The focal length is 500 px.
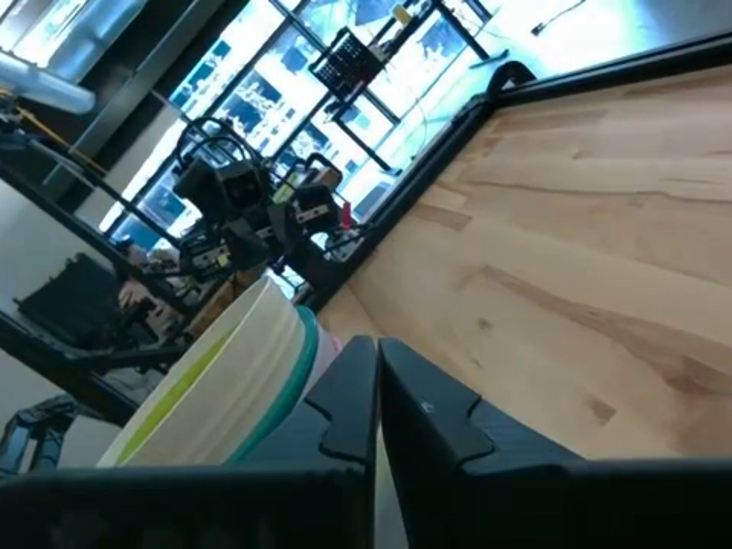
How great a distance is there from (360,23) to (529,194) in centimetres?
348.6

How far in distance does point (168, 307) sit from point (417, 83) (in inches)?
102.03

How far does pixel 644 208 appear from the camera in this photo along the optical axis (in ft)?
1.196

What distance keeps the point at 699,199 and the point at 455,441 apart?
343 mm

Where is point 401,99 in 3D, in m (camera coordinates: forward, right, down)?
(3.718, 0.265, -1.301)

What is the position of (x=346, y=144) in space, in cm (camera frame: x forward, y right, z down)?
(381.5, -14.8, -100.0)

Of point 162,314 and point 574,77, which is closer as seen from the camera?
point 574,77

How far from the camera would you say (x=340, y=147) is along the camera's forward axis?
3819mm

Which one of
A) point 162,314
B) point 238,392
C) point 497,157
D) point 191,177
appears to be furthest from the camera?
point 162,314

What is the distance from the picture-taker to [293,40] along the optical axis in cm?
364.9

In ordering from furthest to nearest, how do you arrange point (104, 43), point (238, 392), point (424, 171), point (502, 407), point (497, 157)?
point (104, 43)
point (424, 171)
point (497, 157)
point (502, 407)
point (238, 392)

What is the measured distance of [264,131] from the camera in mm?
3811

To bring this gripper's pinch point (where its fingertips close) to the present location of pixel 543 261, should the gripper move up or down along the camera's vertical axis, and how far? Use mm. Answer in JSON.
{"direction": "up", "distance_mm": 29}

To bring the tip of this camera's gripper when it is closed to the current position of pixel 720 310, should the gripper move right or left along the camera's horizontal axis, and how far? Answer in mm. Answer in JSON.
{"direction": "right", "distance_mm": 179}

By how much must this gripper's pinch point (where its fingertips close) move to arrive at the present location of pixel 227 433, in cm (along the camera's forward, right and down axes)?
(10.3, -6.5, 5.1)

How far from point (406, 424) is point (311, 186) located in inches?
21.18

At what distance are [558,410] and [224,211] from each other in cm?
43.0

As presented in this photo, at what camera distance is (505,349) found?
0.375 metres

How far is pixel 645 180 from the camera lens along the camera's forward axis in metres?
0.384

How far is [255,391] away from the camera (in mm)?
221

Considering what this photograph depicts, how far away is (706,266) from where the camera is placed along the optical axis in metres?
0.290

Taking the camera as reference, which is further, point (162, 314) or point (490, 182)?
point (162, 314)

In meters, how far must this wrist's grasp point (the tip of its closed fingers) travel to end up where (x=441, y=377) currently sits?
0.026

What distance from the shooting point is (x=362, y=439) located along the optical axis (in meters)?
0.063

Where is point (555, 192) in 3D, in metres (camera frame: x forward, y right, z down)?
(0.471, 0.177, -0.076)

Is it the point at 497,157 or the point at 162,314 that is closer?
the point at 497,157

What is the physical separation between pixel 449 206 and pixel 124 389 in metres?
0.561
